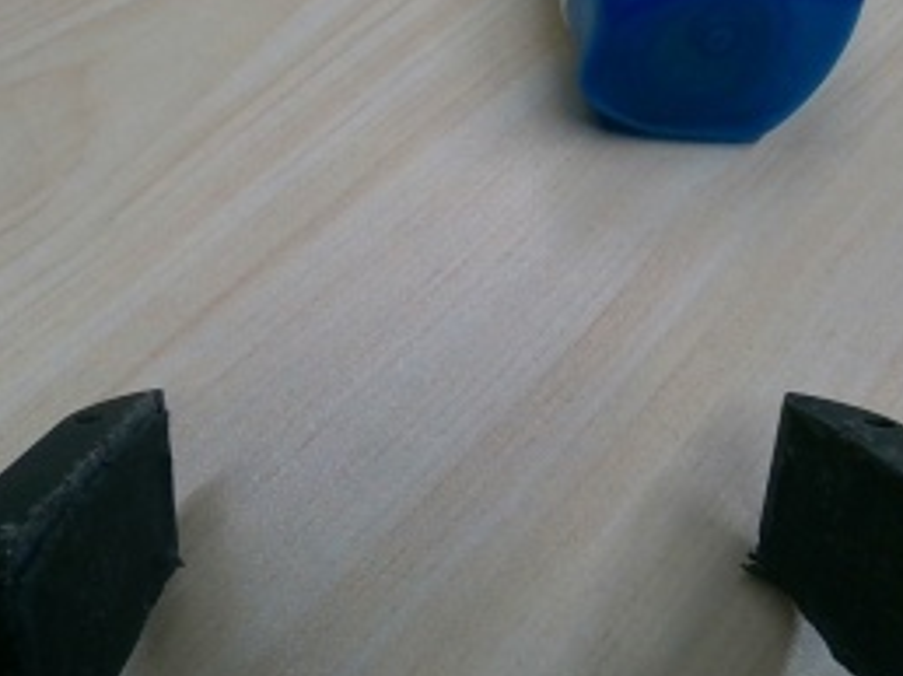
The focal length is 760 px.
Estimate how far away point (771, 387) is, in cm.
11.7
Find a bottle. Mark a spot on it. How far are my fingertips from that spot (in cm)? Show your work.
Where the fingertips would meet: at (467, 436), depth: about 11.4 cm
Bottle: at (708, 40), depth: about 12.0 cm
Forward = object depth - fingertip depth = 12.0 - 11.4 = 0.6 cm
Right of the fingertips: about 3.9 cm
Down from the fingertips: about -6.3 cm
Straight-line distance = sqrt(forward^2 + right^2 + down^2) = sqrt(0.6^2 + 3.9^2 + (-6.3)^2) = 7.4 cm
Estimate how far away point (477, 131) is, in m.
0.142
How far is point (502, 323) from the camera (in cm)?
12.3
